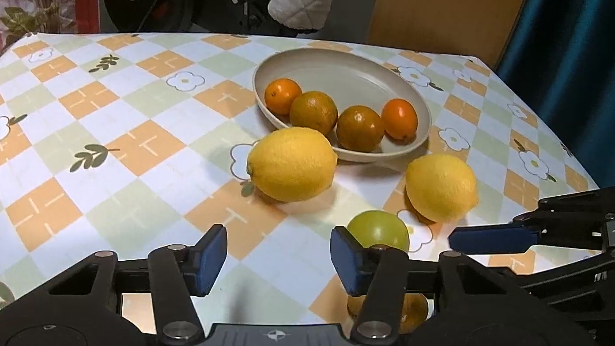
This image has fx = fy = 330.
Prompt: Is the small orange at (281,91) too broad to fit between fingers with a 0.072 m opening?
A. Yes
B. No
Response: B. No

Prompt: Please state how far the beige plate at (352,79) has to travel left/right, up/down and forward/back, in directions relative to the camera, to get to the small orange at (281,91).
A. right: 0.091 m, up: 0.035 m and back: 0.093 m
B. left: 0.091 m, up: 0.035 m and back: 0.093 m
C. left: 0.091 m, down: 0.035 m and back: 0.093 m
D. right: 0.091 m, down: 0.035 m and back: 0.093 m
Response: C. left: 0.091 m, down: 0.035 m and back: 0.093 m

